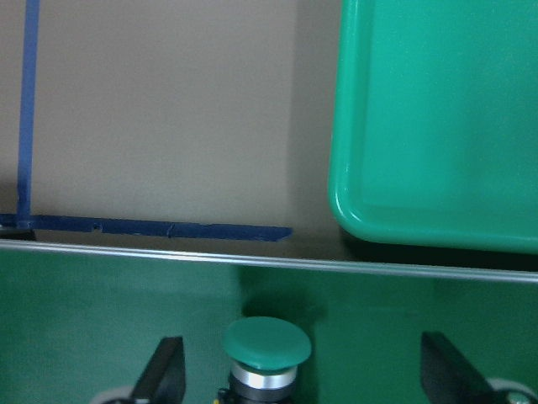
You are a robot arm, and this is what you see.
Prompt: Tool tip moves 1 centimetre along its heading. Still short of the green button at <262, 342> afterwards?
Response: yes

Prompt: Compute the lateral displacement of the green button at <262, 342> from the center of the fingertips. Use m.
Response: left 0.016 metres

